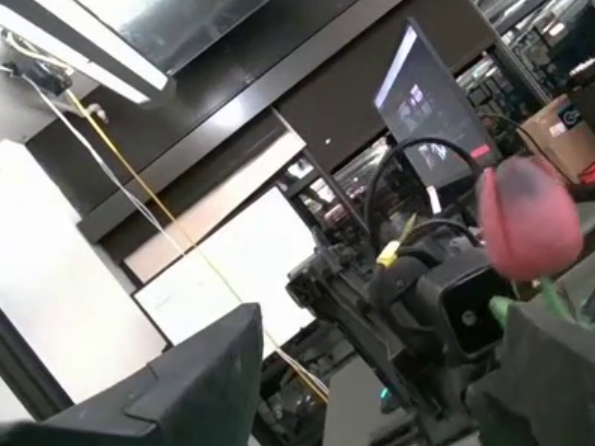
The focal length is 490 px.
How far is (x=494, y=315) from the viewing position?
246 mm

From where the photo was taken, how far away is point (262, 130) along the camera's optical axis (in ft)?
11.883

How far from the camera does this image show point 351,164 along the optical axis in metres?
3.571

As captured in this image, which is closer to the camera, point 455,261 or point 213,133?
point 455,261

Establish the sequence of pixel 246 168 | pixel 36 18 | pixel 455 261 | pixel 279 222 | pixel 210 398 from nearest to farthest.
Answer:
pixel 210 398 → pixel 455 261 → pixel 36 18 → pixel 279 222 → pixel 246 168

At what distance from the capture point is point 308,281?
551 mm

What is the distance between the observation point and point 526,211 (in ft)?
0.536

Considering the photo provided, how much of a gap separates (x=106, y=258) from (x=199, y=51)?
1.590 meters

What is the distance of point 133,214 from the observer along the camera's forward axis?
3.686 metres

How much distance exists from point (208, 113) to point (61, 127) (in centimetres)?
108.0

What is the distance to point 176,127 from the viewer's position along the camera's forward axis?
3633 mm

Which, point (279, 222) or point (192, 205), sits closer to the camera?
point (279, 222)

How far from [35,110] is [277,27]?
5.853 ft

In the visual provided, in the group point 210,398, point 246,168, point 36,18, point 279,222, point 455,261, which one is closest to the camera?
point 210,398

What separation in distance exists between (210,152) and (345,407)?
2.750 m

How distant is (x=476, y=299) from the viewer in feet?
0.811

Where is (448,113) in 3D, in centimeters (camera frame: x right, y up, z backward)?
(31.2, 22.5, -99.0)

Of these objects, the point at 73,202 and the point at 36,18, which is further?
the point at 73,202

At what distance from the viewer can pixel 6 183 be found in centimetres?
362.8

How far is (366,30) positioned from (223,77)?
3.532ft

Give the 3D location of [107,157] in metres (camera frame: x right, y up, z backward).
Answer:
(-1.352, 0.469, -3.691)

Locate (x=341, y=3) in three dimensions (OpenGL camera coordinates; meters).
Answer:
(0.318, 1.553, -3.494)

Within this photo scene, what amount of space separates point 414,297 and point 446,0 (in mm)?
3643
